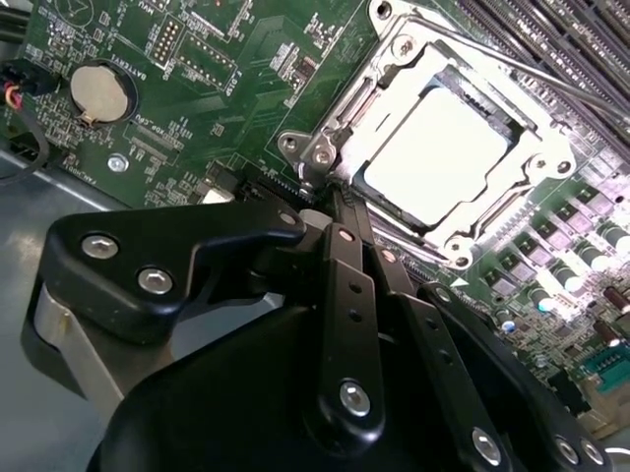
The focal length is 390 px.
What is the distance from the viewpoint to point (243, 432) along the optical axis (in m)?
0.06

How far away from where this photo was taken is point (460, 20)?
129 mm

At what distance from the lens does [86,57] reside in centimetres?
13.8

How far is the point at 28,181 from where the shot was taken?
0.501 feet

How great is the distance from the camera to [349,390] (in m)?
0.07

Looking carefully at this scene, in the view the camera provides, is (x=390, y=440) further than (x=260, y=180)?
No

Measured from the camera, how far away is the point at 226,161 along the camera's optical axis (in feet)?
0.52

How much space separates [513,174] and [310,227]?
87 mm

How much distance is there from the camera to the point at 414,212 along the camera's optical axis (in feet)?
0.52

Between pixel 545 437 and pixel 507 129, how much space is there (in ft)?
0.35

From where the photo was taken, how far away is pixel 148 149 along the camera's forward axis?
0.508 ft

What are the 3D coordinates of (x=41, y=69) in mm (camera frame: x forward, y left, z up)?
(138, 97, 58)

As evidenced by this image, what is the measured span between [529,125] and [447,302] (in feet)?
0.26

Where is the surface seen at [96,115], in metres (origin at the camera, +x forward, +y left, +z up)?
(0.143, 0.080, 0.043)

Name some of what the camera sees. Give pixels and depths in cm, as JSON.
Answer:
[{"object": "cpu", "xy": [438, 158], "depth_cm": 14.7}]

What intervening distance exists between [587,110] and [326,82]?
0.322 ft

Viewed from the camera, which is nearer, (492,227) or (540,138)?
(540,138)
